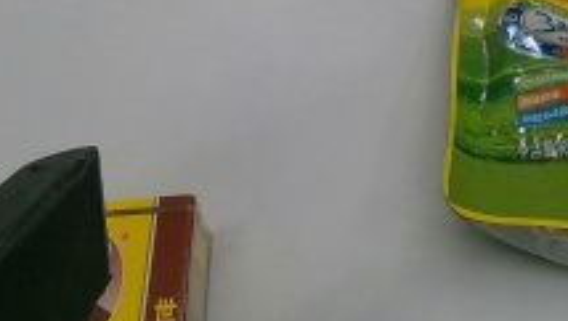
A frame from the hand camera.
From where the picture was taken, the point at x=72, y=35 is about 10.0 inches away.
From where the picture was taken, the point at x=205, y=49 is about 9.4 inches away.
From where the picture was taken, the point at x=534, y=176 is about 6.2 inches away.
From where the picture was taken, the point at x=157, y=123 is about 8.6 inches away.
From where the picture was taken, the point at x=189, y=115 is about 8.6 inches away.
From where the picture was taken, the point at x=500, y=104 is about 6.9 inches away.
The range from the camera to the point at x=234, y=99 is 8.7 inches.
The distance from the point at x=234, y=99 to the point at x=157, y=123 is 1.2 inches.
